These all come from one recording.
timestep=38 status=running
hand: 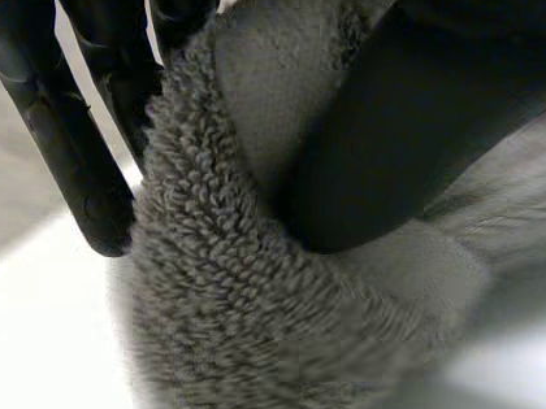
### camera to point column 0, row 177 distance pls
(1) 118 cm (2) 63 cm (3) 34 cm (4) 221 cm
2

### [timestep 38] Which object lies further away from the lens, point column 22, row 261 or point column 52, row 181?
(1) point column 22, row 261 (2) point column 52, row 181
2

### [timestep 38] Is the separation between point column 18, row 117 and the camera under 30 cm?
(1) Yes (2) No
2

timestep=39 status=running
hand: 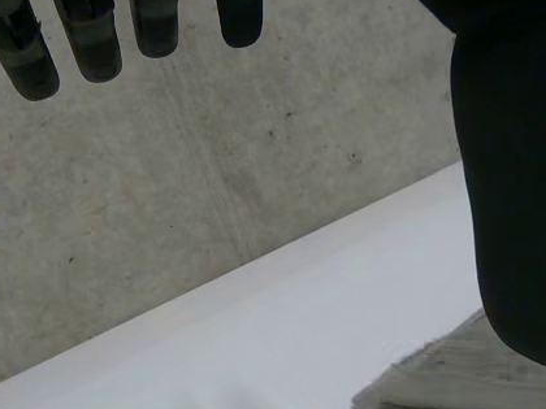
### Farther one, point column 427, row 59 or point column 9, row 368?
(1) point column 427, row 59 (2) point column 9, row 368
1

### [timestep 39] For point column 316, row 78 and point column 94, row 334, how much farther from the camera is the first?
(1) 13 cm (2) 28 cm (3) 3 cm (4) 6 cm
1

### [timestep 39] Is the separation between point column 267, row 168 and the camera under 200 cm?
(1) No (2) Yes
2

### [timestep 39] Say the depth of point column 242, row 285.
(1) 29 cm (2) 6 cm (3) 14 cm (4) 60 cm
4

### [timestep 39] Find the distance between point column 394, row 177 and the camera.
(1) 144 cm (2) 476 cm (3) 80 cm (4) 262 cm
3

